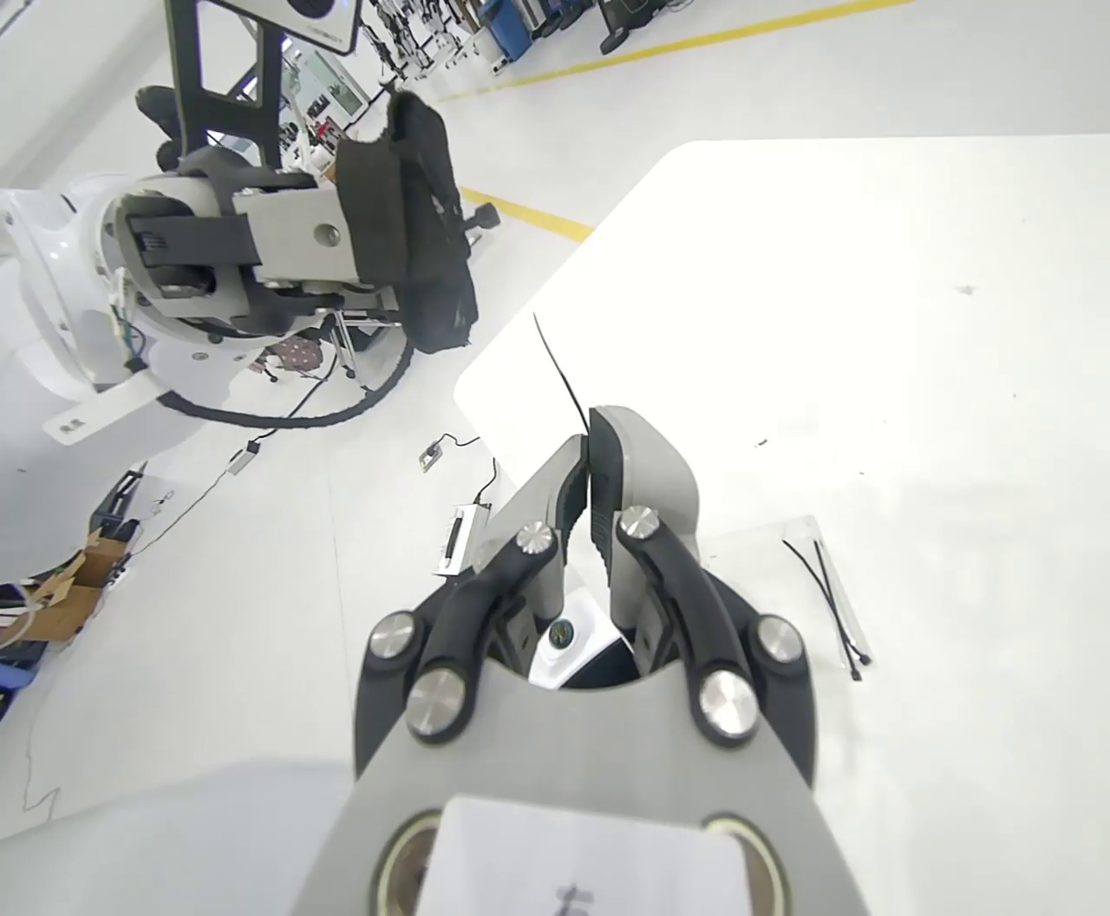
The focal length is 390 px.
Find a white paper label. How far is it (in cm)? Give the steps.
Location: (590, 858)
Edge pixels: (432, 856), (745, 856)
Size in the image = 745 - 432 = 313 px
True size ~ 3.7 cm
Distance from the camera = focal length * true size / size in the image = 390 * 3.7 / 313 = 4.6 cm
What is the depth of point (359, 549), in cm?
171.1
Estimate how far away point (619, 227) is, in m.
0.642
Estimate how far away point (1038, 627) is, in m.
0.221
